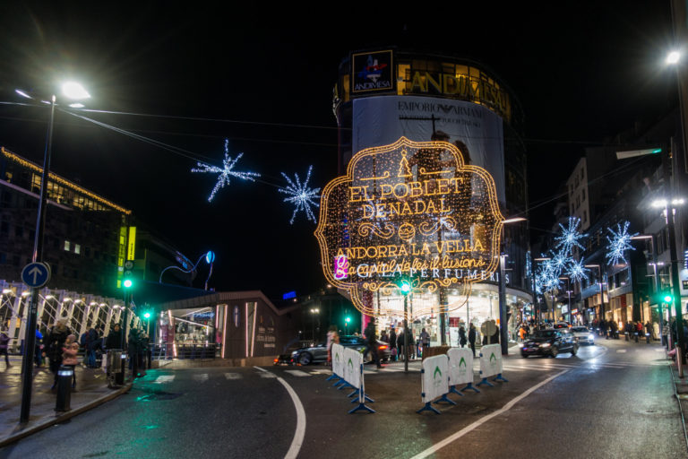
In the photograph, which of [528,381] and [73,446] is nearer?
[73,446]

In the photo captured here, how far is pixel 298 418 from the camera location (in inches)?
414

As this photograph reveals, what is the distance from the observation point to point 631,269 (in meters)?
56.7

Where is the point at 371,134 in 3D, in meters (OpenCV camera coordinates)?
(2.35, -8.14, 50.25)

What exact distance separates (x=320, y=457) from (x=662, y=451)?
445cm

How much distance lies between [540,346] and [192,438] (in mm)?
23171

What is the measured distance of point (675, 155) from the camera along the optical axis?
1051 inches

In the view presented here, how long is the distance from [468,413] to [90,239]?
7539 centimetres

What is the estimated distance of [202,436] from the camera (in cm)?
898

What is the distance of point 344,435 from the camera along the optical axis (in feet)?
29.3

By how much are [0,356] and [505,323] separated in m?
28.5

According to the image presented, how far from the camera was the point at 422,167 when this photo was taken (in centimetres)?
3831

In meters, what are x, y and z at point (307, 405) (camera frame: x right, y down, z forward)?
(-0.76, 3.68, 12.20)

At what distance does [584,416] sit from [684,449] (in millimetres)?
2764

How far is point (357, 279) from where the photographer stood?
34438 mm

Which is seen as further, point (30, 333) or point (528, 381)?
point (528, 381)

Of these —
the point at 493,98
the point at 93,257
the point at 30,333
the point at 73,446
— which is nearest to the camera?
the point at 73,446

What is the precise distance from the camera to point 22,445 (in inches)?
339

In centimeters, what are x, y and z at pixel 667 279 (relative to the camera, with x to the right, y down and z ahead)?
(2477, 380, 4459)

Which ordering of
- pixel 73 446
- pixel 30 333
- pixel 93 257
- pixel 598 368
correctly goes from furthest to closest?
pixel 93 257, pixel 598 368, pixel 30 333, pixel 73 446

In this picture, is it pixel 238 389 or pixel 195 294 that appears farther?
pixel 195 294

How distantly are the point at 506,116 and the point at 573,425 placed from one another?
51280 millimetres

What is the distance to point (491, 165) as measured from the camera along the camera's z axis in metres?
51.3
